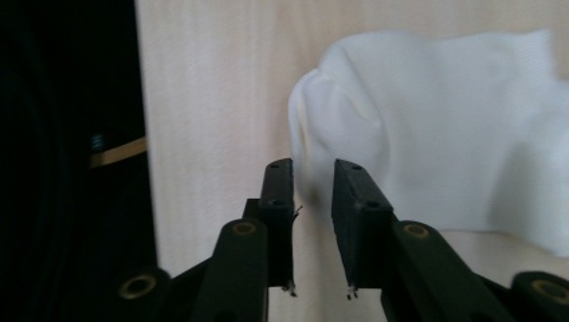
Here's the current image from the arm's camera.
<question>Compute the depth of the spot at (330,144) in camera coordinates. No need to be exact.</question>
<answer>11cm</answer>
<question>What's the range from the camera to the spot at (218,121)? No need to be exact.</question>
<answer>14cm</answer>
<question>Say the depth of the cloth at (435,134). No need to be exact.</question>
<answer>13cm</answer>
